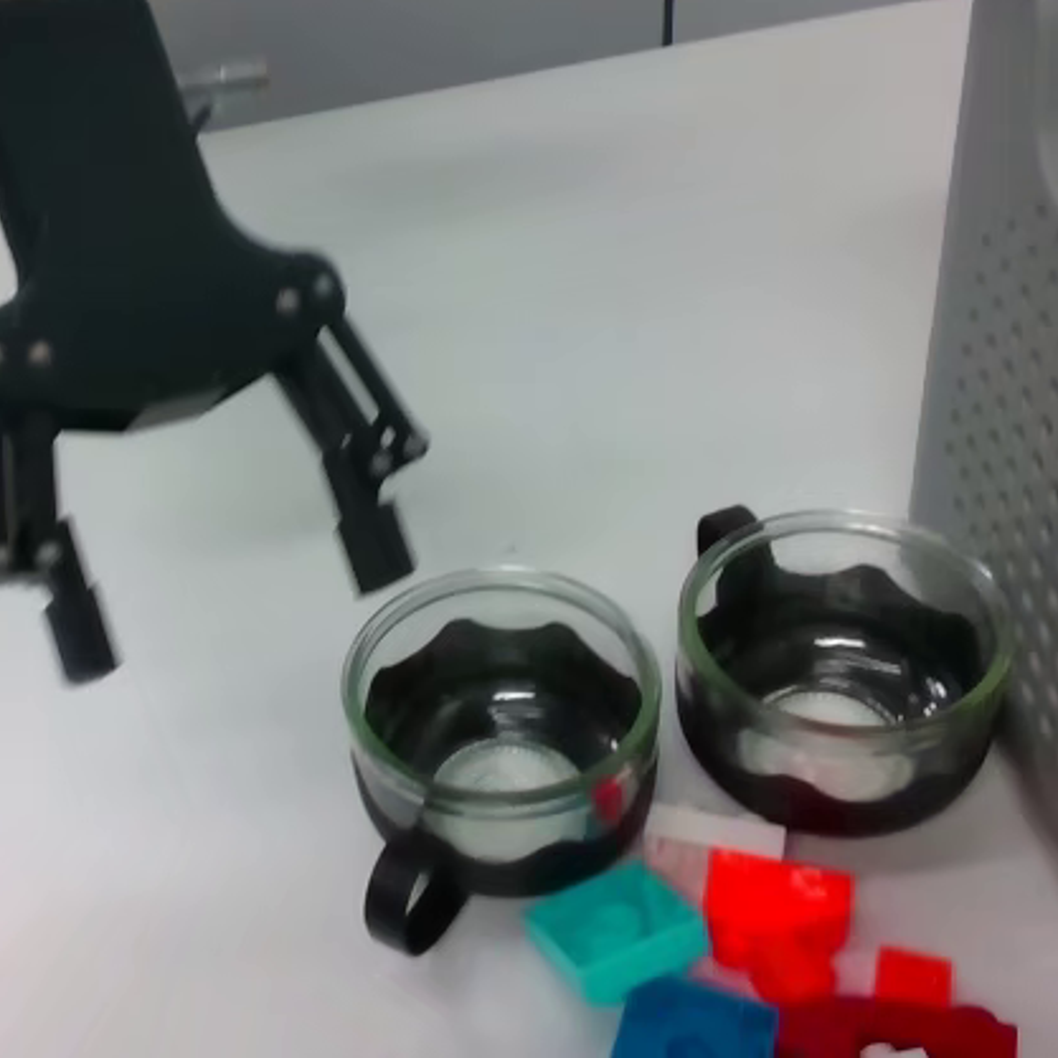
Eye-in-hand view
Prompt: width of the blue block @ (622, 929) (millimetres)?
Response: 33mm

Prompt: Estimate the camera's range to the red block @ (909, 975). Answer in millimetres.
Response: 341mm

